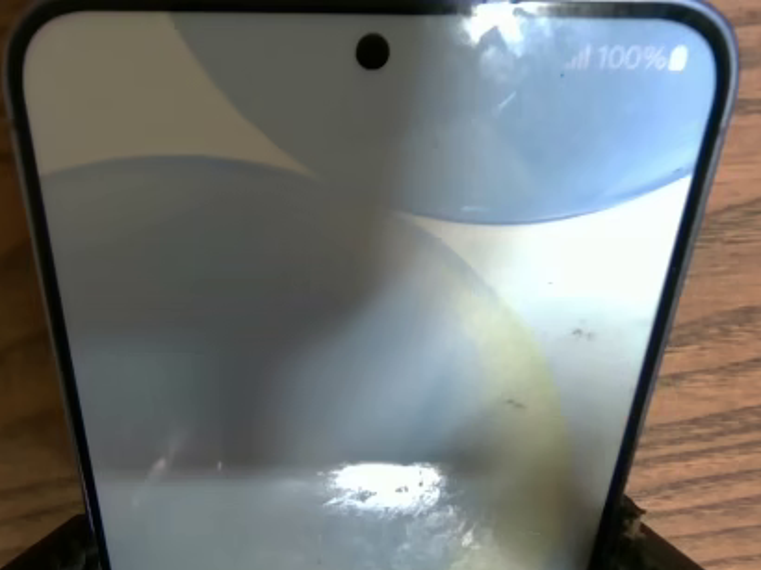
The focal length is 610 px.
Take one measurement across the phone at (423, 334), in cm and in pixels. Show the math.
Actual span ≈ 7.6 cm
Endpoints: (52, 334), (665, 334)
Span in pixels = 665 - 52 = 613 px
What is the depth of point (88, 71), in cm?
6.2
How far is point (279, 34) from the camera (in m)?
0.061
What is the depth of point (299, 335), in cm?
7.4
